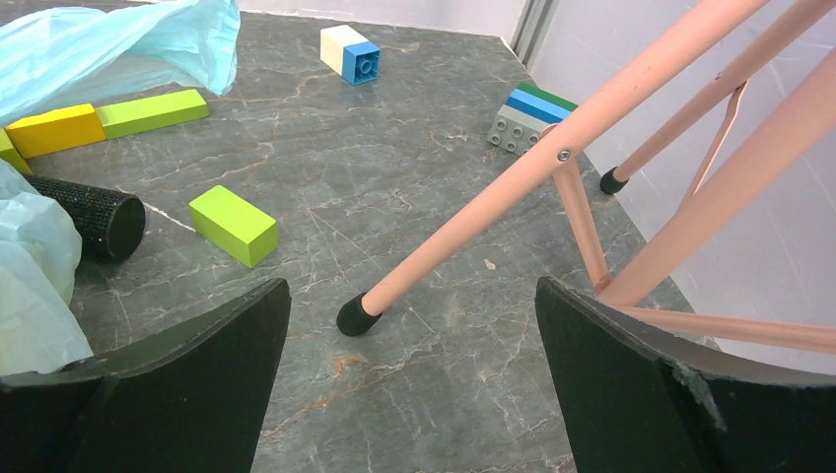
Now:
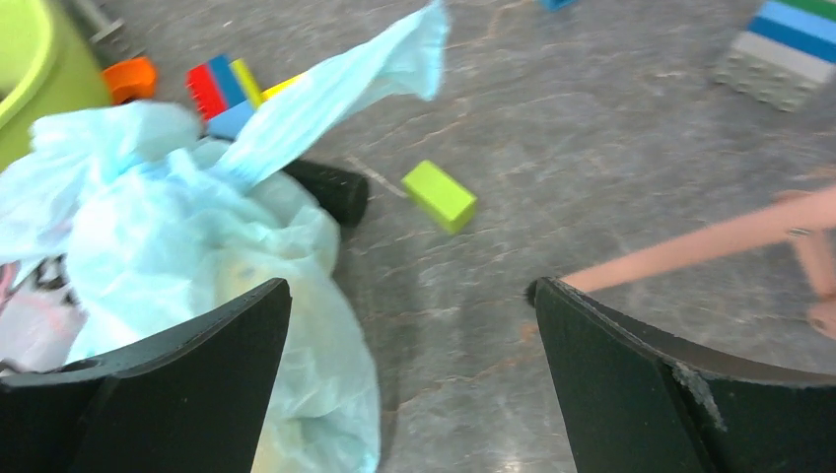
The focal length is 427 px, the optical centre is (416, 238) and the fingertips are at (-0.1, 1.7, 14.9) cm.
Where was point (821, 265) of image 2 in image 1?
[595, 257]
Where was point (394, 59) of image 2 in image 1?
[173, 36]
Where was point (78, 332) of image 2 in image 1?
out of view
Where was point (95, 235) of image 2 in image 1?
out of view
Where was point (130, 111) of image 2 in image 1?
out of view
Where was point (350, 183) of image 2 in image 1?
[114, 202]
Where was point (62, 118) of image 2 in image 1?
out of view
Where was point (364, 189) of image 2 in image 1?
[134, 213]
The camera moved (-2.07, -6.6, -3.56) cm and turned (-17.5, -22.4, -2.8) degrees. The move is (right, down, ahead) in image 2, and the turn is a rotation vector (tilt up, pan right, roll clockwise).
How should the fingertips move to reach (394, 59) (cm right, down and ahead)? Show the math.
Same point in image 1: (173, 36)
Lens distortion: small
With the camera's turn undone = (173, 36) rotated by (17.5, 22.4, 2.8) degrees = (349, -121)
Disparity in y = -121 − 59 = -180 px
Pixels from centre = -121 − 238 = -359 px
Depth = (focal length × move down − pixels from centre × move ahead) / disparity = (427 × (-6.6) − (-359) × (-3.56)) / (-180) = (-2818.2 − 1278.04) / (-180) = -4096.24 / (-180) = 22.8 cm
Right of the camera = (x − centre x) × depth / focal length = (394 − 416) × 22.8 / 427 = -1.2 cm
Down from the camera = (y − centre y) × depth / focal length = (59 − 238) × 22.8 / 427 = -9.6 cm
From the fingertips = (right, down, depth) − fingertips = (-1.2, -9.6, 22.8) − (-0.1, 1.7, 14.9) = (-1.1, -11.3, 7.9) cm
Between the fingers? no
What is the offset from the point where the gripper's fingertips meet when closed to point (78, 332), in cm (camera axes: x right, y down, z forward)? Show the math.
Same point in image 1: out of view, so can't triangulate
Depth by eye ≈ 21.3 cm
Right of the camera ≈ -17.1 cm
Down from the camera ≈ 4.8 cm
From the fingertips = (right, down, depth) − fingertips = (-17.1, 4.8, 21.3) − (-0.1, 1.7, 14.9) = (-17.0, 3.1, 6.4) cm
Between the fingers? no
